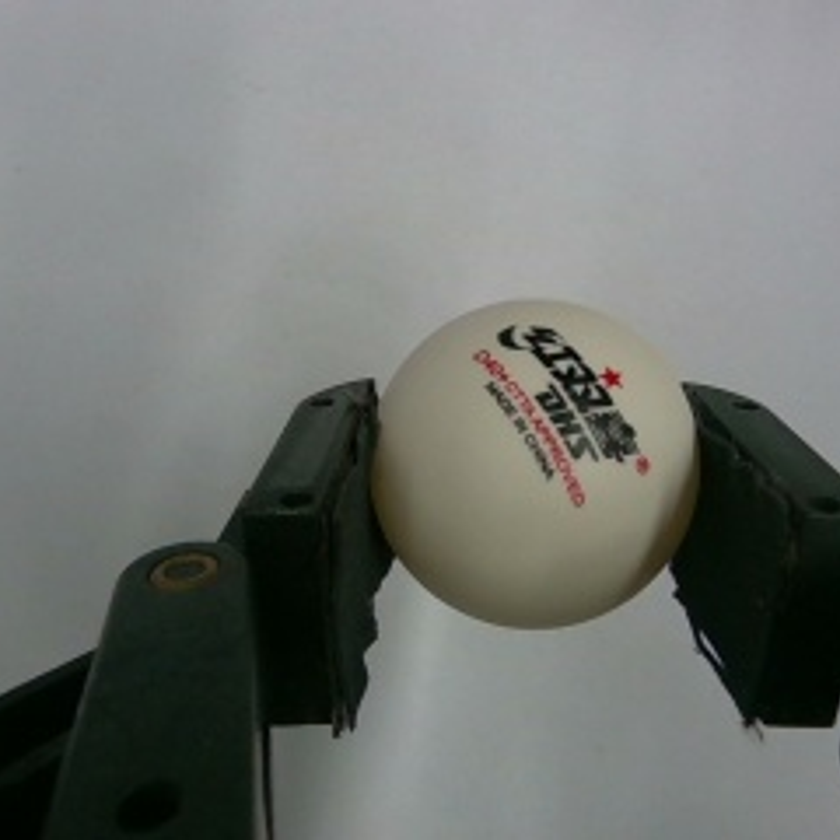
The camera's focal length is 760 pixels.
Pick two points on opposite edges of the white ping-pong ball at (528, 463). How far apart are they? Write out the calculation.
Physical span: about 3.3 cm
Edge pixels: (376, 463), (698, 463)
Span in the image = 698 - 376 = 322 px
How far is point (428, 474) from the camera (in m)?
0.07
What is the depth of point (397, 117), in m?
0.18
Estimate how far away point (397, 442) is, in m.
0.08
